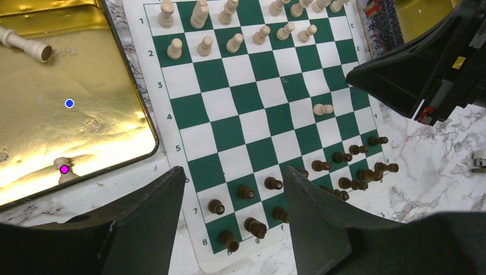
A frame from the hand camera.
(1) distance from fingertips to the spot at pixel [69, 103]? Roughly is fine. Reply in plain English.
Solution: Around 200 millimeters, I'd say.
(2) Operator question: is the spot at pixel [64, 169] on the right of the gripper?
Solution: No.
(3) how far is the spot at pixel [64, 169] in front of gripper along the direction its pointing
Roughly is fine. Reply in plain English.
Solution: Looks like 47 millimeters.
